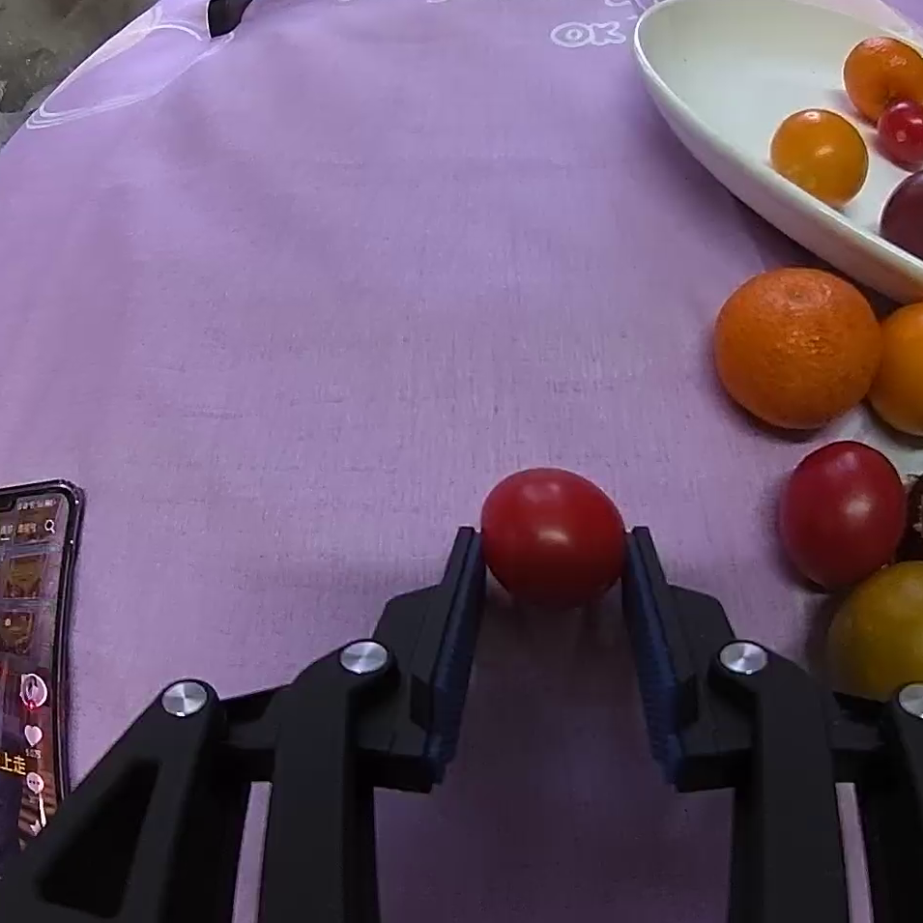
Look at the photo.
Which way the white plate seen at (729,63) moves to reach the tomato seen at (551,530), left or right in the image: left.
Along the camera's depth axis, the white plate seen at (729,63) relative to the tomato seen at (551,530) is farther.
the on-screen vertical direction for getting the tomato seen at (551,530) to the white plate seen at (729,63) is up
